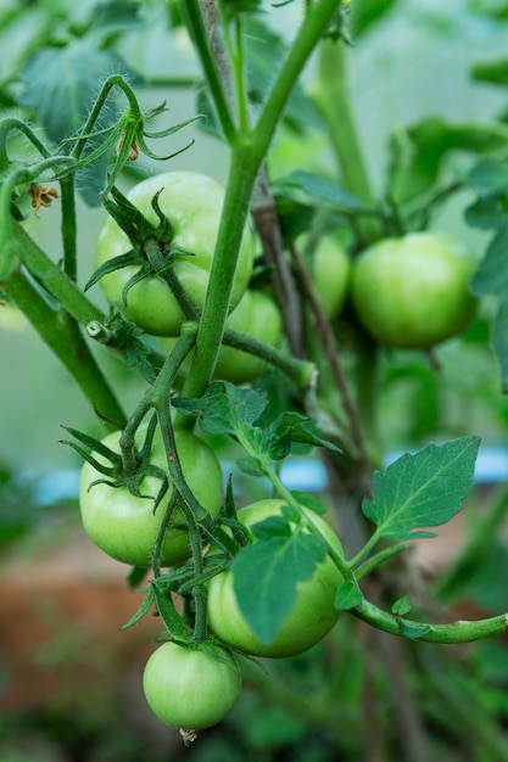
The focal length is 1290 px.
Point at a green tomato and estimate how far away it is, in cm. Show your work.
Position in the image: (188, 234)
Edge pixels: (140, 326), (205, 175)
Size in pixels = sqrt((205 - 140)^2 + (326 - 175)^2) = 164 px
Actual size ≈ 6.4 cm
Depth = focal length * actual size / size in pixels = 1290 * 6.4 / 164 = 50.3 cm
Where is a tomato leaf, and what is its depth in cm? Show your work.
Position in the image: (244, 419)
Edge pixels: (176, 397), (340, 450)
Size in pixels = sqrt((340 - 176)^2 + (450 - 397)^2) = 172 px
Actual size ≈ 6.3 cm
Depth = focal length * actual size / size in pixels = 1290 * 6.3 / 172 = 47.2 cm
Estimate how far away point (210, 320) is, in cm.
46.6
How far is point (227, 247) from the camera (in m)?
0.454
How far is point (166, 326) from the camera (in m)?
0.504
